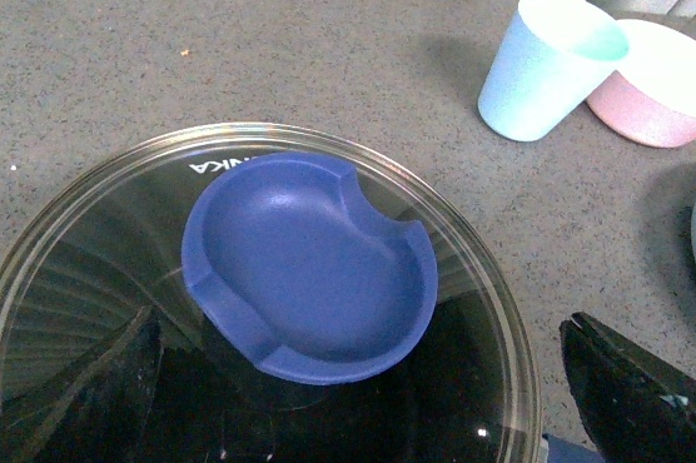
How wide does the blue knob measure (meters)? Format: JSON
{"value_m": 0.061}
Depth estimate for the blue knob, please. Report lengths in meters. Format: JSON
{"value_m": 0.121}
